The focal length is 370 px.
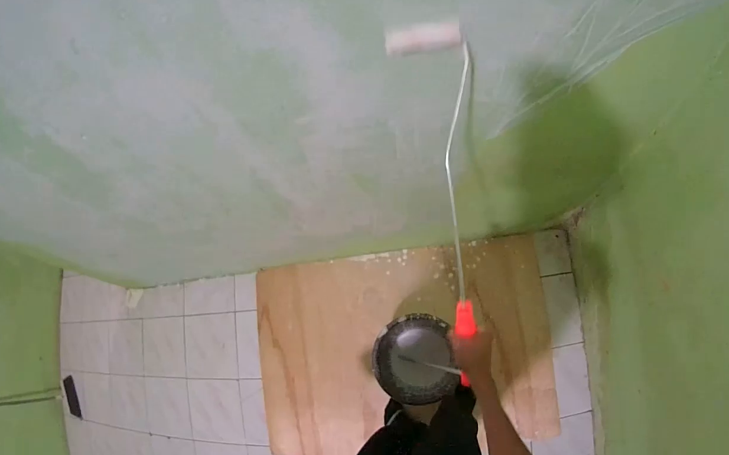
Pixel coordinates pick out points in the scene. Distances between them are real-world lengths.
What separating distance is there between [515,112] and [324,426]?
134.0 cm

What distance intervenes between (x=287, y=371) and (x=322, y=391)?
17.3 centimetres

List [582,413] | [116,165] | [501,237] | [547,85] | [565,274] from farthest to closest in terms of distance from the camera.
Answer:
[501,237], [565,274], [582,413], [116,165], [547,85]

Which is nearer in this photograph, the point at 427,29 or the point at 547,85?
the point at 427,29

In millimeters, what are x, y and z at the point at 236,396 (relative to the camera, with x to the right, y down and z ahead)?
(-584, 731, 1425)

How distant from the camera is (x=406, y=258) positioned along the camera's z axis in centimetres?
151.9

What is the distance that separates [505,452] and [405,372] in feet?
2.882

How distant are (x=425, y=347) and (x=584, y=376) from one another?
0.682 meters

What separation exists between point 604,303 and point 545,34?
1.038 meters

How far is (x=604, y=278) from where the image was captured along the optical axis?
3.615 feet

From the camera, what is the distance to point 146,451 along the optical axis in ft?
4.646

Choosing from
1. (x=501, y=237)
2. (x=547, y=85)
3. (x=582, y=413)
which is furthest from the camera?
(x=501, y=237)

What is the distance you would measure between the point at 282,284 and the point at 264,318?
0.564 feet

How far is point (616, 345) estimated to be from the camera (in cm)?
101.1

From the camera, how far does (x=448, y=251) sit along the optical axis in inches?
58.41

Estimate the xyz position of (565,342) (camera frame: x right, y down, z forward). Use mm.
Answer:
(801, 452, 1246)

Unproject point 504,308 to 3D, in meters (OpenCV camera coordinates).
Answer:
(0.558, 0.320, 1.362)

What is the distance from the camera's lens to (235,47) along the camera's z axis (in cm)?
47.3

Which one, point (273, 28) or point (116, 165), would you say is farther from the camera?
point (116, 165)

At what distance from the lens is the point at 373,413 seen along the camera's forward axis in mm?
1321

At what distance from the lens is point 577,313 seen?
1.292m

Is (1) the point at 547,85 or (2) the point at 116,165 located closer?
(1) the point at 547,85

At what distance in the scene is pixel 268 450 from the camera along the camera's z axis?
4.373 feet
